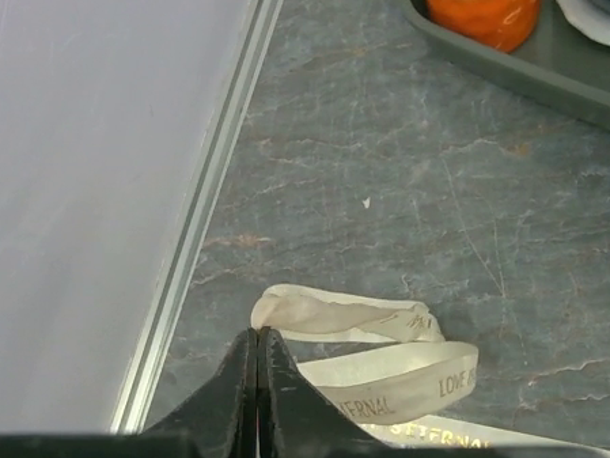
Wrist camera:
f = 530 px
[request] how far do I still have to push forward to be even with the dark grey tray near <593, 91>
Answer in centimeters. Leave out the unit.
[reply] 24.1
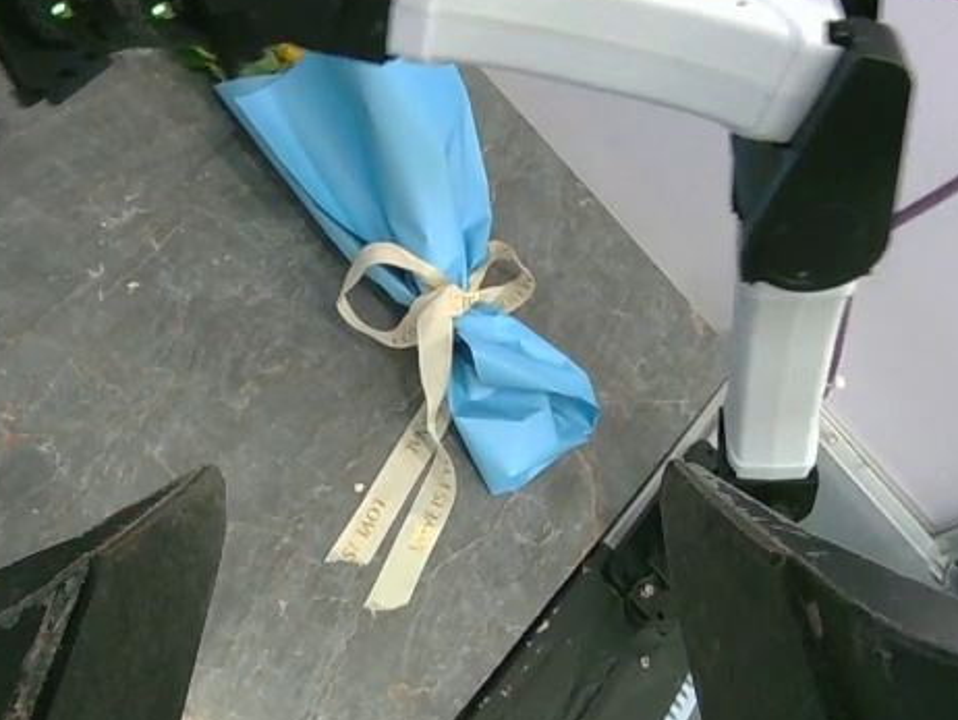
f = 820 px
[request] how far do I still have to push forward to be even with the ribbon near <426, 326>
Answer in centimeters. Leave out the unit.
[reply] 30.9
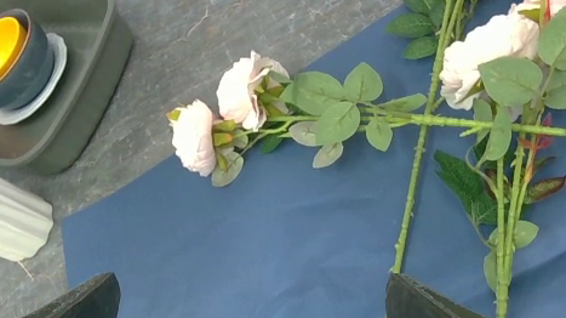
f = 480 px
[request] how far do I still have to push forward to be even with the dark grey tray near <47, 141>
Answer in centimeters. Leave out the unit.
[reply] 32.3
